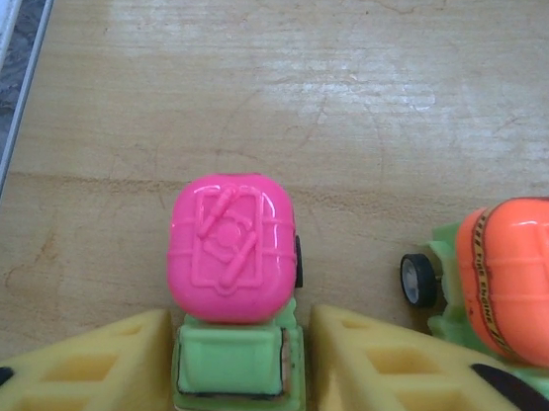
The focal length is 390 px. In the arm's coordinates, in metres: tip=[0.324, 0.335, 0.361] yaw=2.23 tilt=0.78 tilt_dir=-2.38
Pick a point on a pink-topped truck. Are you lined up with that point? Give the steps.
Pink-topped truck: pixel (232, 249)
Where the gripper would land if lowered straight down: (241, 325)
Offset right in the image ≈ 0.001 m
Offset up in the image ≈ 0.014 m
Image right, in the arm's axes = (cos(yaw), sin(yaw)) = (cos(2.23), sin(2.23)) = (-0.612, 0.790)
Image up, in the arm's axes = (-sin(yaw), cos(yaw)) = (-0.790, -0.612)
Move = offset right × image right + offset up × image up = 0.001 × (-0.612, 0.790) + 0.014 × (-0.790, -0.612) = (-0.012, -0.008) m
New position = tip + move = (0.324, 0.335) + (-0.012, -0.008) = (0.312, 0.327) m
Length of the move = √((-0.012)² + (-0.008)²) = 0.014 m
Lined up (within 0.02 m)? 0.014 < 0.02, so yes
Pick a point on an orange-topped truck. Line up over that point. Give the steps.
Orange-topped truck: pixel (503, 279)
Where the gripper would land if lowered straight down: (241, 325)
Offset right in the image ≈ 0.048 m
Offset up in the image ≈ 0.008 m
Image right, in the arm's axes = (cos(yaw), sin(yaw)) = (cos(2.23), sin(2.23)) = (-0.612, 0.790)
Image up, in the arm's axes = (-sin(yaw), cos(yaw)) = (-0.790, -0.612)
Move = offset right × image right + offset up × image up = 0.048 × (-0.612, 0.790) + 0.008 × (-0.790, -0.612) = (-0.036, 0.033) m
New position = tip + move = (0.324, 0.335) + (-0.036, 0.033) = (0.288, 0.368) m
Length of the move = √((-0.036)² + 0.033²) = 0.049 m
Lined up to begin with (within 0.02 m)? 0.049 ≥ 0.02, so no
